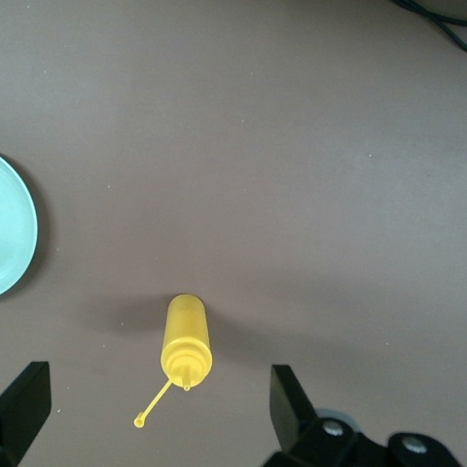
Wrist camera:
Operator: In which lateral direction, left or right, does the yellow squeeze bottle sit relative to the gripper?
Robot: right
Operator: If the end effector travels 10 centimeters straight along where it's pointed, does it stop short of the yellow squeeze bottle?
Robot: yep
